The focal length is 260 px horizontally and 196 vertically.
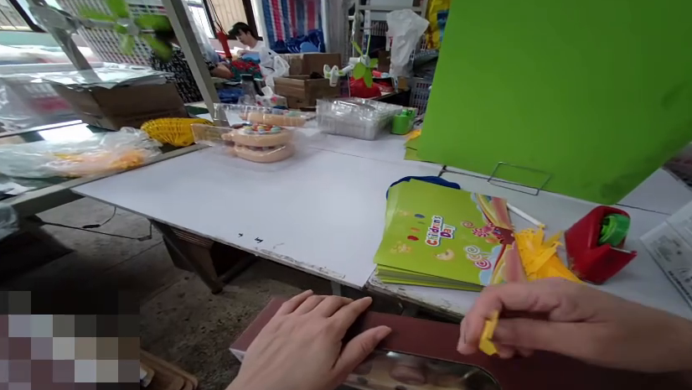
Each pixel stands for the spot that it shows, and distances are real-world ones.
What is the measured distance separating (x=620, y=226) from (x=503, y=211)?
0.715 feet

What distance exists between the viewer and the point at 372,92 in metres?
1.86

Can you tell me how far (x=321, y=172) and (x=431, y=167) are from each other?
1.166 ft

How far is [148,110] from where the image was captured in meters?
1.22

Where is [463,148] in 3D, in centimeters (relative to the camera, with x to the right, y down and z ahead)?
(35.9, -18.8, 77.6)

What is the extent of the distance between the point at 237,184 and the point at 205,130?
11.73 inches

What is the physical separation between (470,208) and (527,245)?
16.5 cm

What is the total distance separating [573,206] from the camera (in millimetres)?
622

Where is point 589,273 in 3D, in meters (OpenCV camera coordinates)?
(0.441, 0.186, 0.408)

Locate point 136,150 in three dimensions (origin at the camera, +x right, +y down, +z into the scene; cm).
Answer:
(-60.7, -16.8, 86.3)

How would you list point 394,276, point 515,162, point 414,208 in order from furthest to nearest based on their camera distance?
point 515,162 > point 414,208 > point 394,276

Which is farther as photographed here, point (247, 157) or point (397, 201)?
point (247, 157)

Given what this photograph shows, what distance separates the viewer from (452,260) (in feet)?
1.49

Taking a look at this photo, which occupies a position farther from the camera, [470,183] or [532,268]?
[470,183]

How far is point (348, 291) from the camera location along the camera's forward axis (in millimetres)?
657

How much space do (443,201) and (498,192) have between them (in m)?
0.19

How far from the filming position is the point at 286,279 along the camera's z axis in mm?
1190

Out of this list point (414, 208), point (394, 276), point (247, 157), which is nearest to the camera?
point (394, 276)

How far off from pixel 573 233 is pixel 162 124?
1295 millimetres

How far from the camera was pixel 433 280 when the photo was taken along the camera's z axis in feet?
1.38

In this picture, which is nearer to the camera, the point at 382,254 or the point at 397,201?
the point at 382,254

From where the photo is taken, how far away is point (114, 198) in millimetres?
707

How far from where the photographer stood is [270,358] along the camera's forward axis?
0.640 ft
